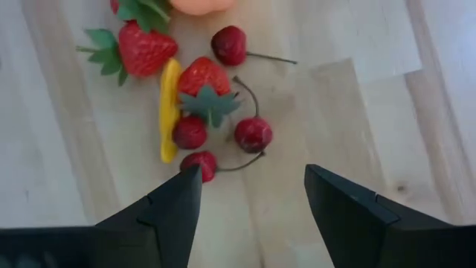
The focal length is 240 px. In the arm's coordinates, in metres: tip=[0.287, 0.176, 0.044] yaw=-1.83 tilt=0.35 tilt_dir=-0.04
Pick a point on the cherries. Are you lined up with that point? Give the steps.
Cherries: at (253, 135)
Where the gripper would land: (259, 159)
Offset right in the picture: about -0.004 m
Offset up in the picture: about 0.016 m
Picture right, in the arm's axes = (cos(yaw), sin(yaw)) = (cos(-1.83), sin(-1.83)) = (-0.256, -0.967)
Picture up, in the arm's axes = (-sin(yaw), cos(yaw)) = (0.967, -0.256)
Move = offset right * picture right + offset up * picture up = -0.004 * (-0.256, -0.967) + 0.016 * (0.967, -0.256) = (0.016, 0.000) m
New position = tip + move = (0.287, 0.176) + (0.016, 0.000) = (0.303, 0.176) m
Distance to move = sqrt(0.016^2 + 0.000^2) = 0.016 m
Lined up (within 0.02 m)? 0.016 < 0.02, so yes
